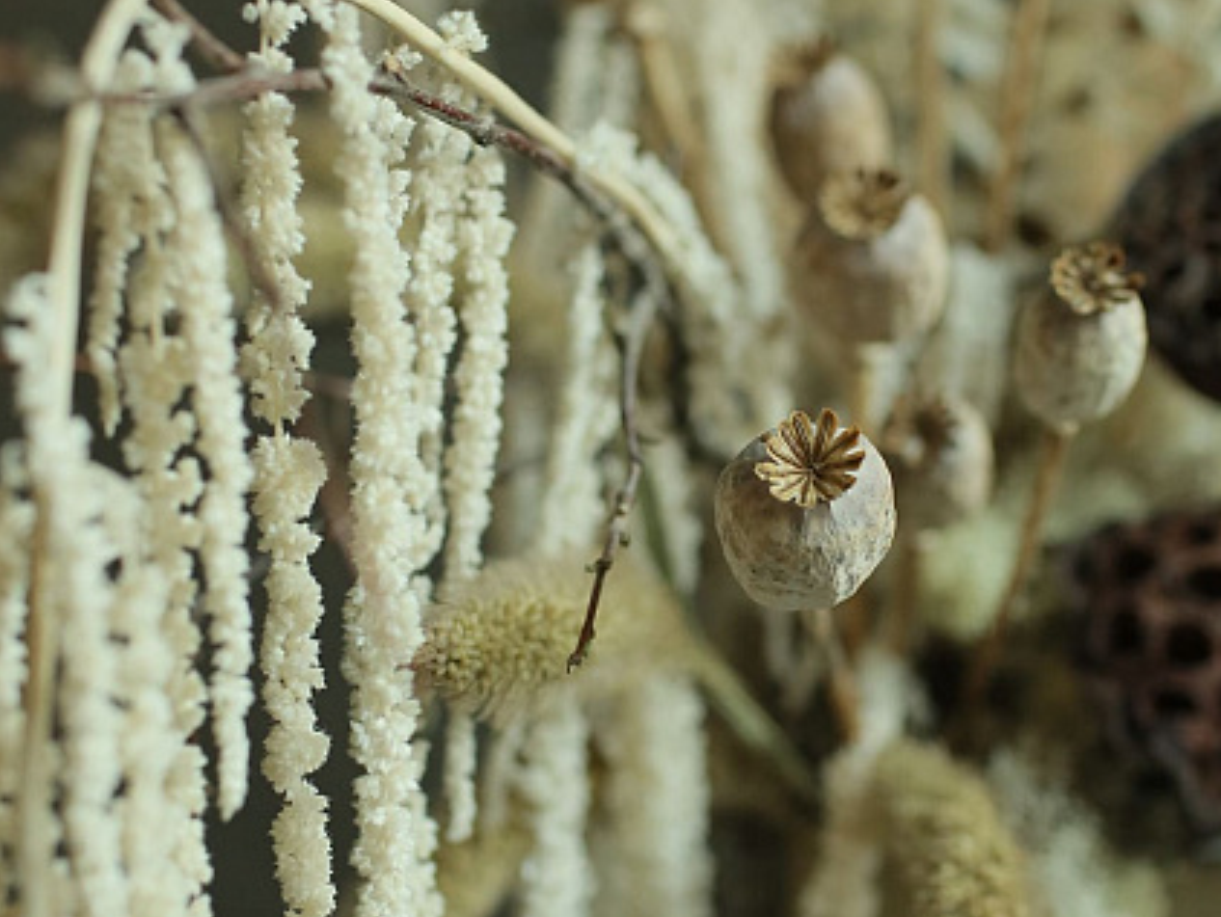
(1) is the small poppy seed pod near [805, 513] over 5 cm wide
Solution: No
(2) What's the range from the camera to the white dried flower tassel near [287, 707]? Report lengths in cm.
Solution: The depth is 40.1 cm.
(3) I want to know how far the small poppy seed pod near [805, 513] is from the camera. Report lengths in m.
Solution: That's 0.388 m.
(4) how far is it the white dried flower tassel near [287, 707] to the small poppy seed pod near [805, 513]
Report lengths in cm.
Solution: 8.4 cm
